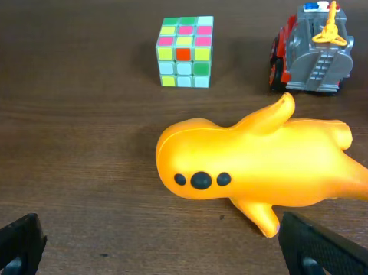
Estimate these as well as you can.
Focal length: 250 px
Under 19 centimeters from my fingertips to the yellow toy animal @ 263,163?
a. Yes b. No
a.
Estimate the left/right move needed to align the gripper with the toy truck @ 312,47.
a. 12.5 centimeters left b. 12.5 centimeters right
b.
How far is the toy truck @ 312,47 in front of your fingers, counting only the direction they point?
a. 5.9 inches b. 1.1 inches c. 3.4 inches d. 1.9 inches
a.
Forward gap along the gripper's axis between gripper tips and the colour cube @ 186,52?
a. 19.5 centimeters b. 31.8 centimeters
a.
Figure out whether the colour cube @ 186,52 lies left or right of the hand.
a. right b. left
a.
